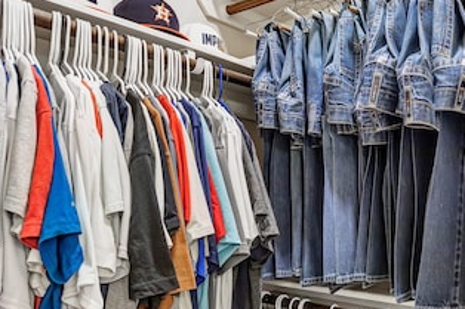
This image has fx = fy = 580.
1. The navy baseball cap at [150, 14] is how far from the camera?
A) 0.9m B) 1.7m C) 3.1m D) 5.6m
B
